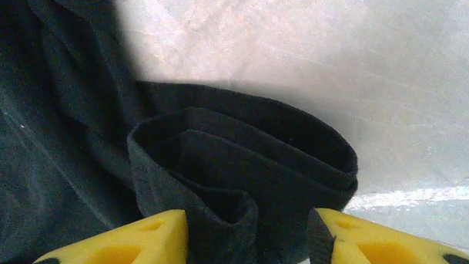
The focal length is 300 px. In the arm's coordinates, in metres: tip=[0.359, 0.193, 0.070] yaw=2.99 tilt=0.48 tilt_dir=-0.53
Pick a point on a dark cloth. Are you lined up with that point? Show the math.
Dark cloth: at (105, 150)
Where the gripper would land: (247, 225)
Gap right in the picture ≈ -0.097 m
Gap up in the picture ≈ -0.004 m
Picture right, in the arm's axes = (cos(yaw), sin(yaw)) = (cos(2.99), sin(2.99)) = (-0.989, 0.151)
Picture up, in the arm's axes = (-sin(yaw), cos(yaw)) = (-0.151, -0.989)
Move = gap right × picture right + gap up × picture up = -0.097 × (-0.989, 0.151) + (-0.004) × (-0.151, -0.989) = (0.097, -0.011) m
Goal = tip + move = (0.359, 0.193) + (0.097, -0.011) = (0.456, 0.182) m
Distance to move = √(0.097² + (-0.011)²) = 0.098 m
Lined up (within 0.02 m)? 0.098 ≥ 0.02, so no
